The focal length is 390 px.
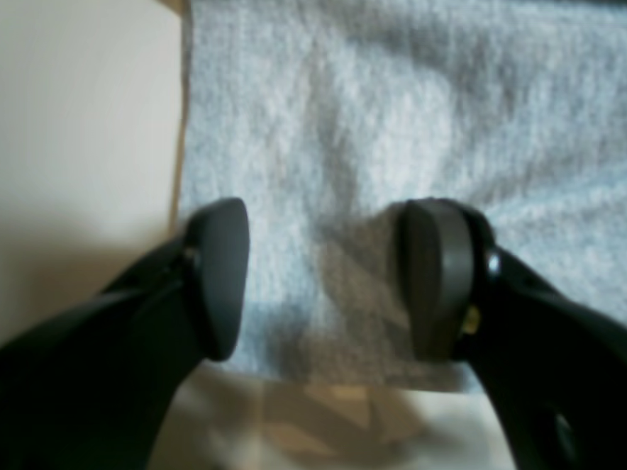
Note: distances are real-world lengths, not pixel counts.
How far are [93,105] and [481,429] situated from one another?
0.589 ft

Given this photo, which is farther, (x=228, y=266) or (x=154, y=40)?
(x=154, y=40)

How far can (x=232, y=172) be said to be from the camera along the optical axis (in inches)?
5.25

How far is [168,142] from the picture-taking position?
5.67 inches

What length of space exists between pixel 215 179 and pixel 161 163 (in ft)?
0.084

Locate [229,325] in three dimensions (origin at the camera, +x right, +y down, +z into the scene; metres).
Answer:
(-0.021, 0.023, 0.098)

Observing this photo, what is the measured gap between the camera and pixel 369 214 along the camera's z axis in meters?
0.121

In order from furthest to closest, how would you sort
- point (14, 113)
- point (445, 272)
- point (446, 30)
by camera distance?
1. point (14, 113)
2. point (446, 30)
3. point (445, 272)

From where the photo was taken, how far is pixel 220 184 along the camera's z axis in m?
0.135

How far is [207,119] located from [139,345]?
3.49 inches

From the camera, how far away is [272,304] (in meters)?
0.130

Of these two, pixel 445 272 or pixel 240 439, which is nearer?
pixel 445 272

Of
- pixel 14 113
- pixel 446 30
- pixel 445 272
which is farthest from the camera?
pixel 14 113

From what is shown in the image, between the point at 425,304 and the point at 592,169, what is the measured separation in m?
0.063

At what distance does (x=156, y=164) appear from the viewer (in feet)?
0.481

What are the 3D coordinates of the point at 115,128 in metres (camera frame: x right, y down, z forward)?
(-0.076, -0.041, 0.153)

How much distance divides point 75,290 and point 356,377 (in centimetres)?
12.2

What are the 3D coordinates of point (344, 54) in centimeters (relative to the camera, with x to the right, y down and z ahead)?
(1.0, -5.6, 12.2)

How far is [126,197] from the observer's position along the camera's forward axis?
0.501 ft

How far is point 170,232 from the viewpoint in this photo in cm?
14.6

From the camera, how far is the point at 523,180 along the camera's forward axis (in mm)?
109

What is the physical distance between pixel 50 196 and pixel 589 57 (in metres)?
0.198

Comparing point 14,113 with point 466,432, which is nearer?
point 466,432
